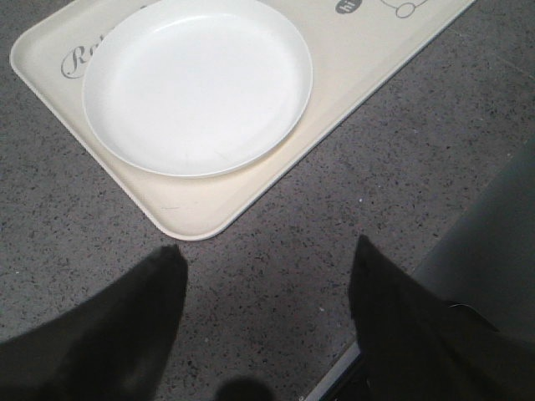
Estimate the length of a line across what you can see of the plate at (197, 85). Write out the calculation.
Real size ~ 18.2 cm
Edges: (83, 88), (311, 88)
Size in pixels = 311 - 83 = 228 px
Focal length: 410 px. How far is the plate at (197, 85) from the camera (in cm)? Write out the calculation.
Distance from the camera = focal length * real size / size in pixels = 410 * 18.2 / 228 = 32.7 cm
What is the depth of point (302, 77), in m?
0.338
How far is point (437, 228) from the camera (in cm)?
28.6
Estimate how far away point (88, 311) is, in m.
0.080
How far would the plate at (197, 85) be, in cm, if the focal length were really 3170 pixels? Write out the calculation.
Distance from the camera = focal length * real size / size in pixels = 3170 * 18.2 / 228 = 253.0 cm
